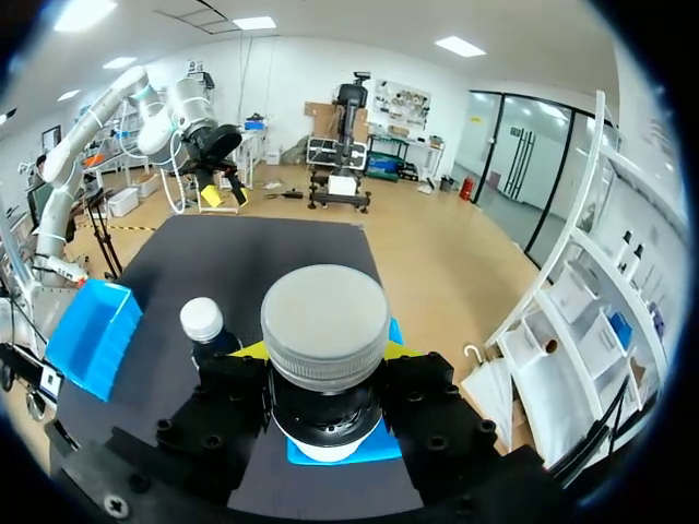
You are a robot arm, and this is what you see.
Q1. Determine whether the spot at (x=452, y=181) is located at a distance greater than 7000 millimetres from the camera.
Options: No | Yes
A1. No

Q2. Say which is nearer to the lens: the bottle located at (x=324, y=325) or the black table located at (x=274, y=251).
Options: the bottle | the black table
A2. the bottle

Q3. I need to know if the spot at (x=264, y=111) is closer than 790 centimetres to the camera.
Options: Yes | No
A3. Yes

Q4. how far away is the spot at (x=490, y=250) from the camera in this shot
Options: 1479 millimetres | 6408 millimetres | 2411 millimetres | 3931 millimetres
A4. 2411 millimetres

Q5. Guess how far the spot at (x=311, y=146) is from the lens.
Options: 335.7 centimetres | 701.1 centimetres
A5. 335.7 centimetres

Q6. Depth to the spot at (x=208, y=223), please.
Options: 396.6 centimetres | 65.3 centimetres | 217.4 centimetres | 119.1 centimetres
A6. 65.3 centimetres

